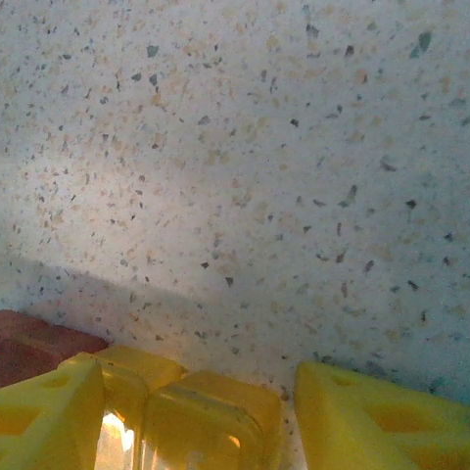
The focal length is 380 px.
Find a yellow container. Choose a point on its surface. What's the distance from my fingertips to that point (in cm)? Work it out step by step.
Where the fingertips would meet: pixel (199, 381), depth ≈ 9.3 cm
Yellow container: pixel (210, 421), depth ≈ 8.5 cm
Forward = object depth - fingertip depth = 8.5 - 9.3 = -0.8 cm
Right of the fingertips ≈ 0.2 cm
Down from the fingertips ≈ 0.6 cm
Total distance = √(forward² + right² + down²) = √((-0.8)² + 0.2² + 0.6²) = 1.0 cm
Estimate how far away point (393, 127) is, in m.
0.084
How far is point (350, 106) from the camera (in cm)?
8.8
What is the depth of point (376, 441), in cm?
5.7
